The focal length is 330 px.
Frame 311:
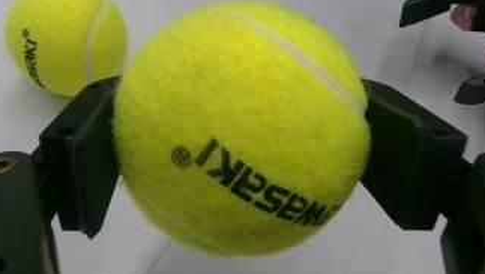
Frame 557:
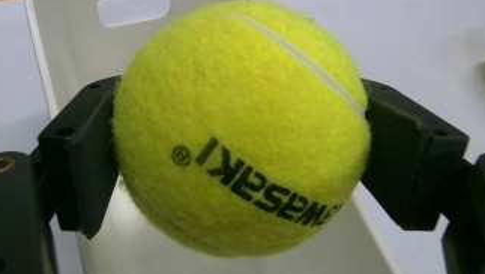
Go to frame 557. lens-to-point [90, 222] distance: 77 mm
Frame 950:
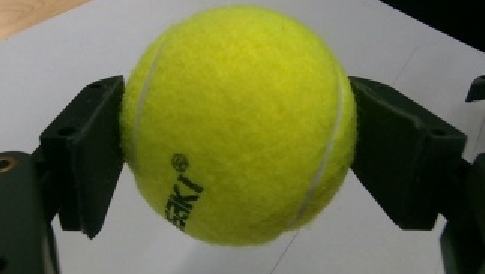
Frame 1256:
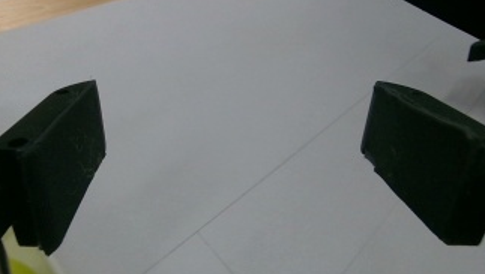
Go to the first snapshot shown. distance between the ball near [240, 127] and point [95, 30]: 144 mm
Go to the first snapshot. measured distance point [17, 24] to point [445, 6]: 313 mm
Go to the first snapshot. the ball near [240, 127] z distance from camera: 56 mm
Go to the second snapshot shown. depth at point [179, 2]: 185 mm
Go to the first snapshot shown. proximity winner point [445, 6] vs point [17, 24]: point [17, 24]
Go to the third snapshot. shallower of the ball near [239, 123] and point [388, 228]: the ball near [239, 123]
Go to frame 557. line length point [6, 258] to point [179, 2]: 169 mm
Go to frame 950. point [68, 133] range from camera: 71 mm
